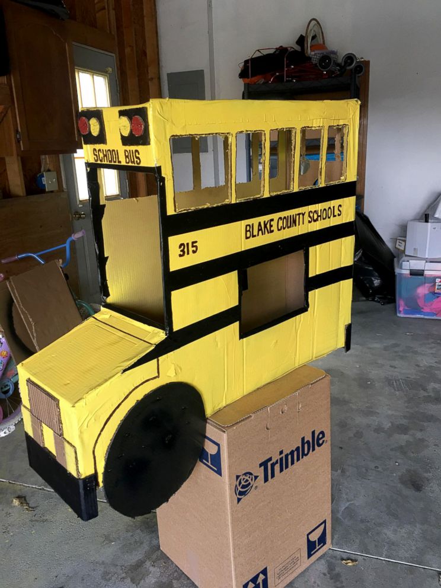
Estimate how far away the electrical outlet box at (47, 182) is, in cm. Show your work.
Endpoints: (36, 181), (58, 181)
True size ≈ 15.4 cm
Size in the image = 58 − 36 = 22 px
Focal length ≈ 480 px
Depth = focal length × true size ÷ size in the image = 480 × 15.4 ÷ 22 = 336.0 cm
